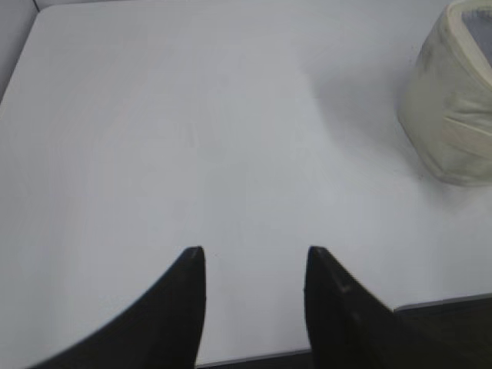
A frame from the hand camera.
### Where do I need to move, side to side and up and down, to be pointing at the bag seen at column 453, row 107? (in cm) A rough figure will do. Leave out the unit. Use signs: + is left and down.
(-19, +0)

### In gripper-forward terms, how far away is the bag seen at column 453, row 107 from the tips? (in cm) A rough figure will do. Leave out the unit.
25

